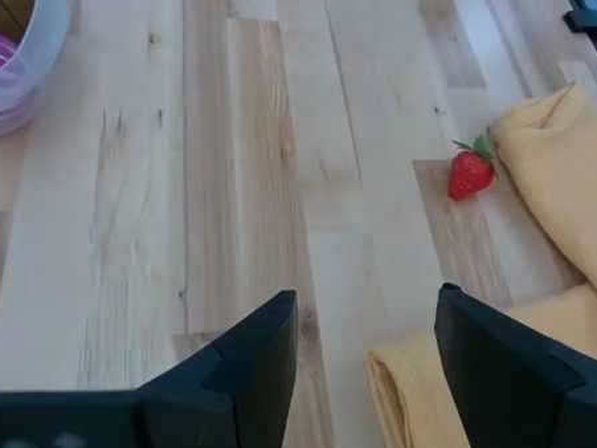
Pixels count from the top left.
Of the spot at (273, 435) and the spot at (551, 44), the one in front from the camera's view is the spot at (273, 435).
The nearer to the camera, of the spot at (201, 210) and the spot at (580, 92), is the spot at (201, 210).
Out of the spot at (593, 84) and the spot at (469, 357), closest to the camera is the spot at (469, 357).
